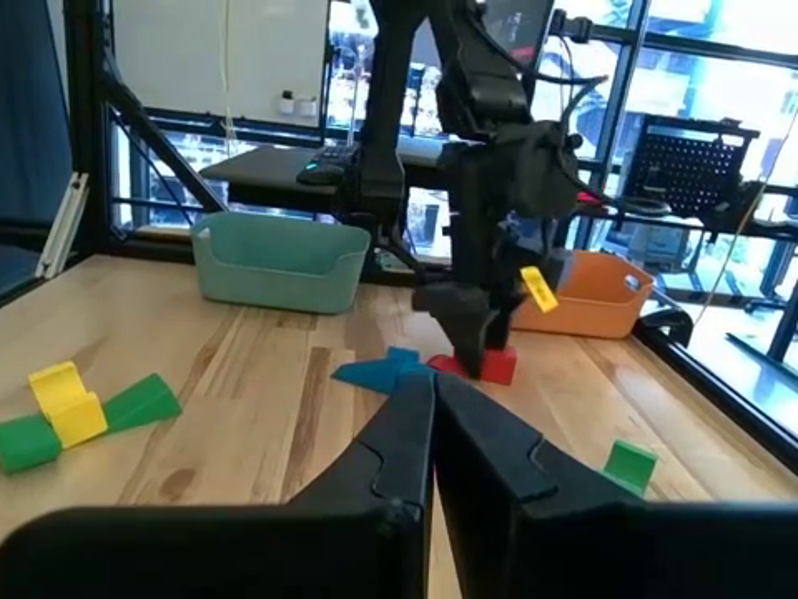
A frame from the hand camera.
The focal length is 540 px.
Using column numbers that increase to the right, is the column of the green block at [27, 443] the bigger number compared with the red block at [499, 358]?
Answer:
No
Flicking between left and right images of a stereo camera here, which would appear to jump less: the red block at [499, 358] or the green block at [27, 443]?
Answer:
The red block
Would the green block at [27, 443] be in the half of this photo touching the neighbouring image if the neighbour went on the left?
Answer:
Yes
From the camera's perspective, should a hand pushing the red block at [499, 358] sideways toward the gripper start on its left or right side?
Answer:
Right
